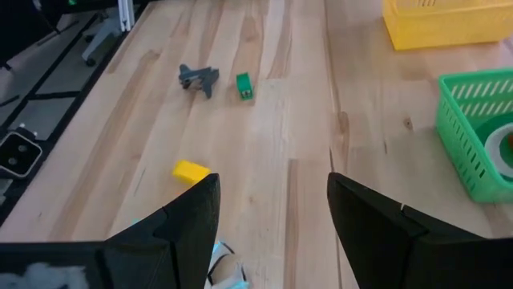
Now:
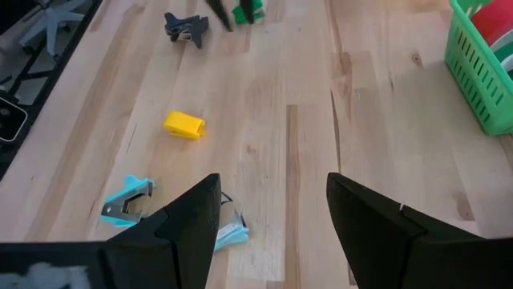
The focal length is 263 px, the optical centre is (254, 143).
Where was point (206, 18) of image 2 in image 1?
[217, 71]
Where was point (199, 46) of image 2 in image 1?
[209, 97]
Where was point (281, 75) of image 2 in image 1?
[284, 130]
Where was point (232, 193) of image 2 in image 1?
[233, 245]
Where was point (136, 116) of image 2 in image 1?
[145, 159]
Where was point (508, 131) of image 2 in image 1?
[491, 200]
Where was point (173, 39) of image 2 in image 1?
[185, 88]
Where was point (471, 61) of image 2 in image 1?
[458, 134]
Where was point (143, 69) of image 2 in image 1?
[154, 114]
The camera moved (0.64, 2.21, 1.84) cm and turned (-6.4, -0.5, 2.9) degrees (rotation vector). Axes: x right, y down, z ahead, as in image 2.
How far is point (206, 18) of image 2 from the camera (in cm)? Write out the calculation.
In image 1: (217, 71)
Lens distortion: small
Without the rotation = (217, 71) rotated by (6.4, 0.5, -2.9) degrees = (214, 40)
Shift in y = 40 − 18 = 22 px
Pixels from centre = 40 − 143 = -103 px
Depth = (focal length × move down − pixels from centre × move ahead) ÷ shift = (263 × 2.21 − (-103) × 1.84) ÷ 22 = (581.23 − (-189.52)) ÷ 22 = 770.75 ÷ 22 = 35.0 cm
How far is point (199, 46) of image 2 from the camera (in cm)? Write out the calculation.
In image 1: (209, 97)
Lens distortion: small
Without the rotation = (209, 97) rotated by (6.4, 0.5, -2.9) degrees = (207, 68)
Shift in y = 68 − 46 = 22 px
Pixels from centre = 68 − 143 = -75 px
Depth = (focal length × move down − pixels from centre × move ahead) ÷ shift = (263 × 2.21 − (-75) × 1.84) ÷ 22 = (581.23 − (-138)) ÷ 22 = 719.23 ÷ 22 = 32.7 cm
